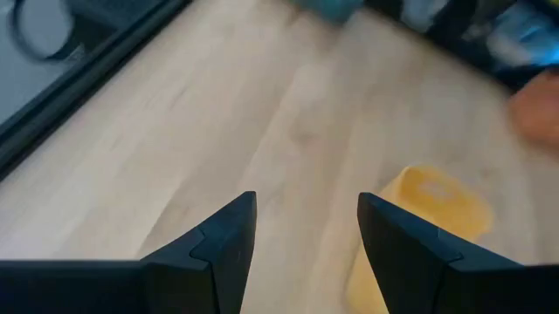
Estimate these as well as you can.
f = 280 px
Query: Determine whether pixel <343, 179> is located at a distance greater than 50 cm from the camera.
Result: nope
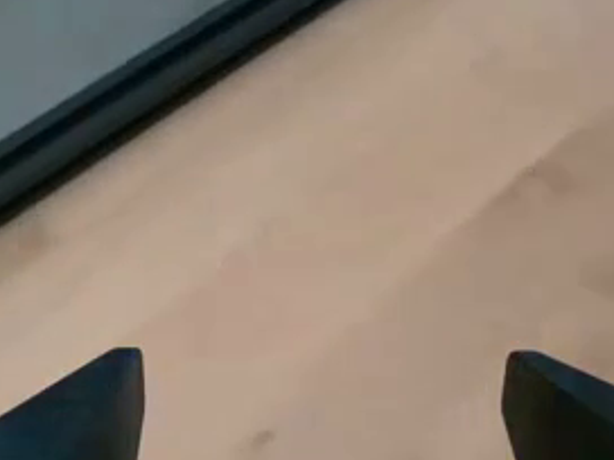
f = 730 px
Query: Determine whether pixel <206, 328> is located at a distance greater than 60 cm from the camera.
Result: nope
